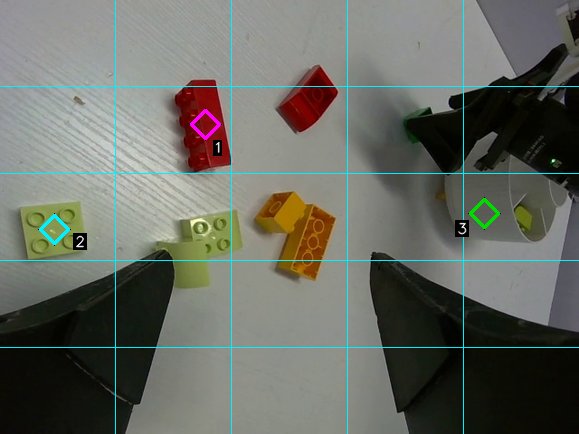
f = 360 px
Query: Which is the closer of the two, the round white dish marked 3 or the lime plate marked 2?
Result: lime plate
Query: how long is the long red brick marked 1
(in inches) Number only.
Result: 2.5
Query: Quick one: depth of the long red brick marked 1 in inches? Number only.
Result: 10.1
